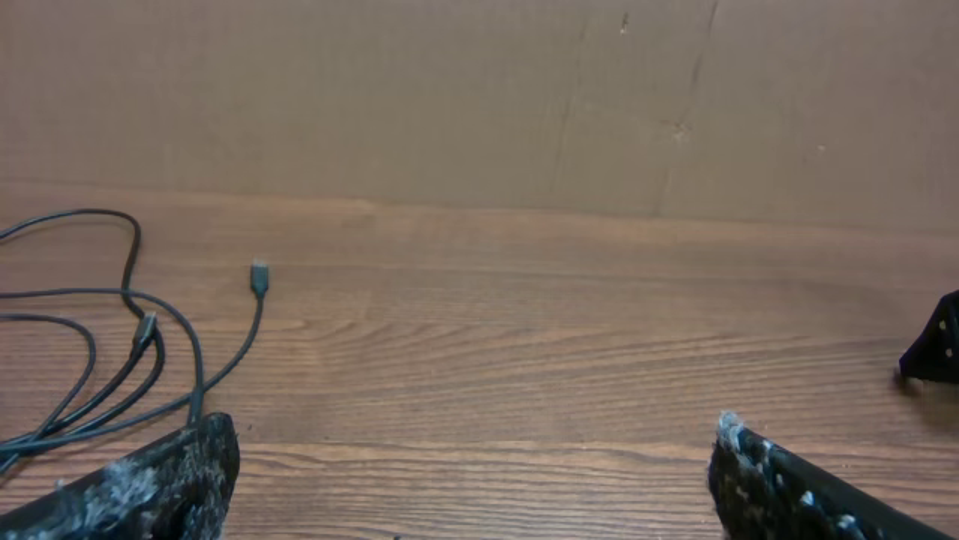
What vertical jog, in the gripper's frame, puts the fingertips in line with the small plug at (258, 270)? down 11.2 cm
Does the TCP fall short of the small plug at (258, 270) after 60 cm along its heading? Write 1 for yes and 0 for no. 0
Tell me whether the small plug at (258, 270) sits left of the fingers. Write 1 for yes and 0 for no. 1
